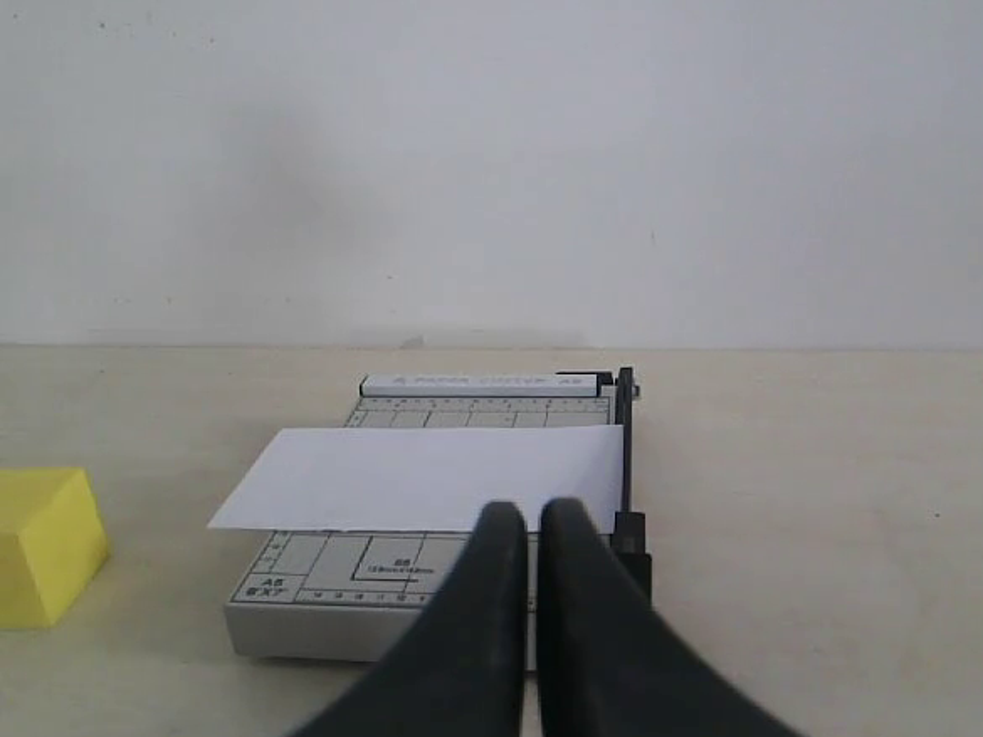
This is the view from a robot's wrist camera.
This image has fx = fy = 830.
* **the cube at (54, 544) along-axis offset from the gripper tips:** 26.8 centimetres
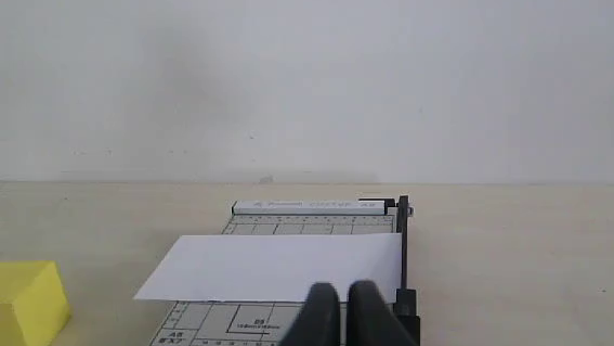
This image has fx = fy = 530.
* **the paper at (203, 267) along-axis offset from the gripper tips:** 32.1 centimetres
